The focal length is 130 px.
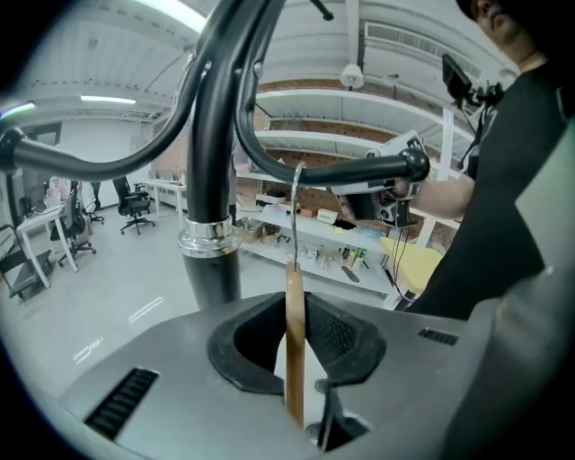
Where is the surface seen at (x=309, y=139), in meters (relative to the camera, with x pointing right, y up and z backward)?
(0.189, 0.832, -1.138)

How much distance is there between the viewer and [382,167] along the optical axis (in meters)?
0.154

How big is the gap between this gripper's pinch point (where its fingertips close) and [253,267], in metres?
1.576

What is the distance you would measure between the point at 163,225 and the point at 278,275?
7.866ft

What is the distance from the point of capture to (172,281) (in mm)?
1076

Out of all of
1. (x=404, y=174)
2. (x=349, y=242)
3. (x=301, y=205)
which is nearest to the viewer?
(x=404, y=174)

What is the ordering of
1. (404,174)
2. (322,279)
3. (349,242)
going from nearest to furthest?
(404,174) → (349,242) → (322,279)

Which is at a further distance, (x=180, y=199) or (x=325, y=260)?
(x=180, y=199)

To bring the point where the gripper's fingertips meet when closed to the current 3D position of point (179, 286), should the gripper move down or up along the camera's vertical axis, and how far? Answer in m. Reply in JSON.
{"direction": "down", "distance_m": 0.523}

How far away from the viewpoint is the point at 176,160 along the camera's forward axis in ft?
8.420

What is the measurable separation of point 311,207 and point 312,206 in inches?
0.73

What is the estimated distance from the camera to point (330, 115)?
4.296 ft

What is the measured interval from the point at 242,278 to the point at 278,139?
5.086ft

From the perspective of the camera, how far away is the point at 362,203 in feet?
0.780

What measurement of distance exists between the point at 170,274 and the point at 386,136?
2.992 meters

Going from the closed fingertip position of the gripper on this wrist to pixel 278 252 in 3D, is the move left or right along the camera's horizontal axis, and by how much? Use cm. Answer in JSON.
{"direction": "left", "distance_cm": 13.2}

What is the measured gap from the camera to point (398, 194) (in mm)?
197

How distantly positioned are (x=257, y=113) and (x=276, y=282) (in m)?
2.377

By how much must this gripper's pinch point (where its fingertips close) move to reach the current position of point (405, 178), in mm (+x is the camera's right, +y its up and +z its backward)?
(181, 134, -63)

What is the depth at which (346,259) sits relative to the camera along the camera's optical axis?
1667 millimetres

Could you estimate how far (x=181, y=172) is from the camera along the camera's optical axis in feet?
8.551

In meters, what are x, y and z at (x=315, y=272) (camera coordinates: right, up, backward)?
(0.288, -0.491, -1.421)

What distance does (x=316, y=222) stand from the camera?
148.7 cm

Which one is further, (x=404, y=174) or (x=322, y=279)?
(x=322, y=279)

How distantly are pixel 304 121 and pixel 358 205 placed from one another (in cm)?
190.9

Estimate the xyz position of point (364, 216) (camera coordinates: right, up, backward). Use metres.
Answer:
(0.147, 0.023, -0.246)
